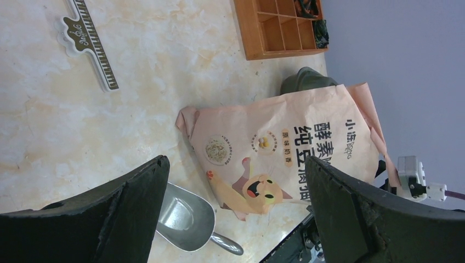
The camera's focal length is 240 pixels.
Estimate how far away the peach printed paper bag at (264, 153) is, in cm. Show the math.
True span ≈ 27.5 cm
Endpoints: (200, 163), (383, 137)
Apparent span = √((383 − 200)² + (163 − 137)²) = 185 px
Distance from the camera = focal length × true span ÷ apparent span = 240 × 27.5 ÷ 185 = 35.7 cm
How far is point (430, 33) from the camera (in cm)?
68.4
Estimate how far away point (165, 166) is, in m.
0.144
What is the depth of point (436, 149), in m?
0.737
